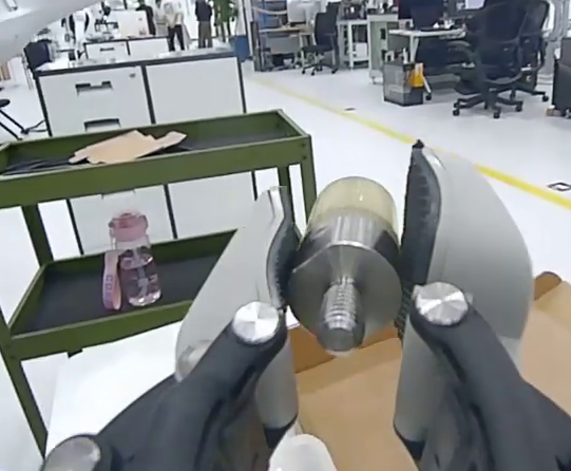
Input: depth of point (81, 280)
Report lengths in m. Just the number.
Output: 1.37
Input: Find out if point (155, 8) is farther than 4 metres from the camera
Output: yes
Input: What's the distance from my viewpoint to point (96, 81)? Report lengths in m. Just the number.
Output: 1.87
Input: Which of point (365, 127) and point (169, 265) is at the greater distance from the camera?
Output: point (365, 127)
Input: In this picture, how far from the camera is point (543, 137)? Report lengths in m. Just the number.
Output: 3.40
